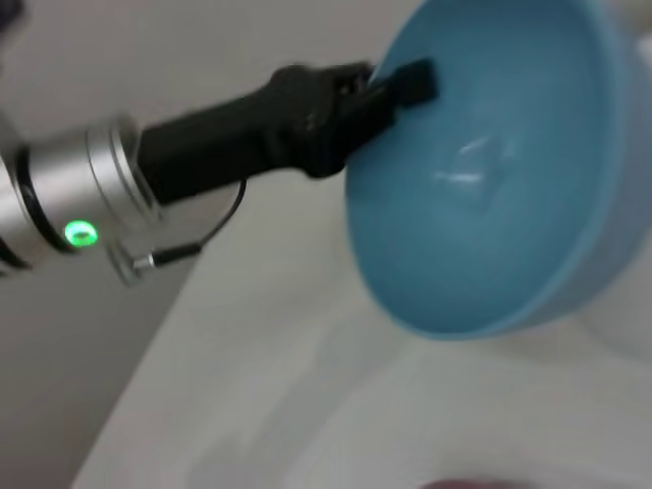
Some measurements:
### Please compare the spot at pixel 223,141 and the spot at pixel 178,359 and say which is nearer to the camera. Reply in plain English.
Checking the spot at pixel 223,141 against the spot at pixel 178,359, the one with less depth is the spot at pixel 223,141.

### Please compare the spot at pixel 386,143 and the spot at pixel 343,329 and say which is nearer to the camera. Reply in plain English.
Checking the spot at pixel 386,143 against the spot at pixel 343,329, the one with less depth is the spot at pixel 386,143.

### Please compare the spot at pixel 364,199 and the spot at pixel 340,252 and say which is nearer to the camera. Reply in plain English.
Checking the spot at pixel 364,199 against the spot at pixel 340,252, the one with less depth is the spot at pixel 364,199.

